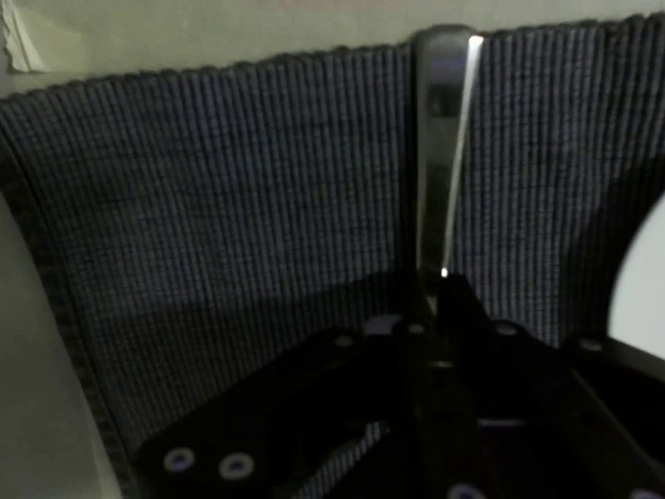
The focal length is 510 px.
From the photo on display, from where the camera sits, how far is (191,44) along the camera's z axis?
15.3cm

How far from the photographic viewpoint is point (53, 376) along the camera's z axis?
0.203 meters

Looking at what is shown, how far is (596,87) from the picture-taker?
14.6 cm

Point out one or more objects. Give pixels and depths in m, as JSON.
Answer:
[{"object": "fork", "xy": [441, 148], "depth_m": 0.150}]

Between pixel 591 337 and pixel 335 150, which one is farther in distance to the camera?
pixel 335 150

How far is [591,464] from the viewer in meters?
0.075

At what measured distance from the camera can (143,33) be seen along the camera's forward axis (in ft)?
0.501

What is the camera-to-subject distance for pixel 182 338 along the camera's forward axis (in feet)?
0.613

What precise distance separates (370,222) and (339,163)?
0.071 ft

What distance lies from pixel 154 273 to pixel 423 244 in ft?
0.306

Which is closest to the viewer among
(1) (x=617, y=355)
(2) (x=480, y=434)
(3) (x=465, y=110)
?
(2) (x=480, y=434)

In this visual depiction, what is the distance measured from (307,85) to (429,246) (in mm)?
62

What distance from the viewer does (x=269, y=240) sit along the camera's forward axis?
0.169 meters

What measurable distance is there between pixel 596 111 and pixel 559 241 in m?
0.041

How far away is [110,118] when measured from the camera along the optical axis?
0.524 ft

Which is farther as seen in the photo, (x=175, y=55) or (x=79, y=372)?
(x=79, y=372)

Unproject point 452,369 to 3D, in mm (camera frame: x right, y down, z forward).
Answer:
(24, 24, 103)

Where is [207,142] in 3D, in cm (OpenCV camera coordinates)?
(-3.9, -3.3, 15.9)
